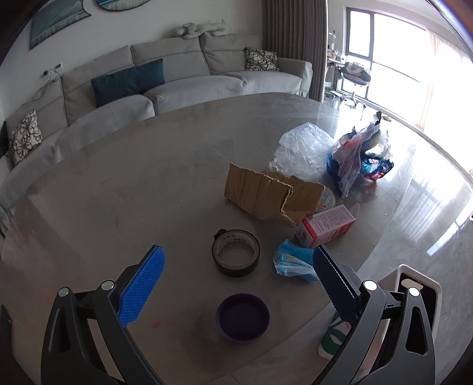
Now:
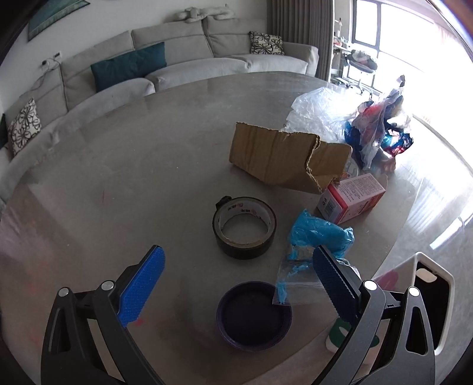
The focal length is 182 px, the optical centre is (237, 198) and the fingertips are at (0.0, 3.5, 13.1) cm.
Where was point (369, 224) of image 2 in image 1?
[343, 245]
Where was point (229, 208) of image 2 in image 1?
[224, 238]
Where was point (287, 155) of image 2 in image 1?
[269, 198]
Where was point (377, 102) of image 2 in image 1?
[357, 133]
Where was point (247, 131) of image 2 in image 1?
[239, 173]
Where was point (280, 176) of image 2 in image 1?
[263, 214]
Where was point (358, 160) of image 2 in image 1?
[336, 190]
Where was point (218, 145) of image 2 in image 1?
[215, 179]
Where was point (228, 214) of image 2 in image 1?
[224, 243]
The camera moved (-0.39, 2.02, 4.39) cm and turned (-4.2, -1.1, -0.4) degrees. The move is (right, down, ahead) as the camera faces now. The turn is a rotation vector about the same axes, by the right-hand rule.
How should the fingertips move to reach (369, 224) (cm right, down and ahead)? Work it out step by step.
Same point in image 1: (343, 245)
Lens distortion: too large to triangulate
Estimated depth: about 14.6 cm
Right of the camera: about 13.3 cm
Down from the camera: about 2.6 cm
From the fingertips = (right, down, depth) - fingertips = (13.3, 2.6, 14.6) - (0.0, 3.5, 13.1) = (13.3, -0.9, 1.5) cm
Would closing now pinch that exact spot? no
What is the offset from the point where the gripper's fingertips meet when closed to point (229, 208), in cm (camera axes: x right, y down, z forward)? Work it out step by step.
Same point in image 1: (224, 238)
Lens distortion: small
With the camera's turn undone = (224, 238) rotated by (4.2, 1.1, 0.4) degrees = (227, 224)
Parallax in y = 224 - 208 = 16 px
Pixels from centre = 224 - 198 = 26 px
Depth = (focal length * move down - pixels from centre * move ahead) / parallax = (182 * 2.02 - 26 * 4.39) / 16 = (367.64 - 114.14) / 16 = 253.5 / 16 = 15.8 cm
Right of the camera = (x - centre x) * depth / focal length = (229 - 237) * 15.8 / 182 = -0.7 cm
Down from the camera = (y - centre y) * depth / focal length = (208 - 198) * 15.8 / 182 = 0.9 cm
From the fingertips = (right, down, depth) - fingertips = (-0.7, 0.9, 15.8) - (0.0, 3.5, 13.1) = (-0.7, -2.6, 2.7) cm
Would closing now pinch that exact spot? no
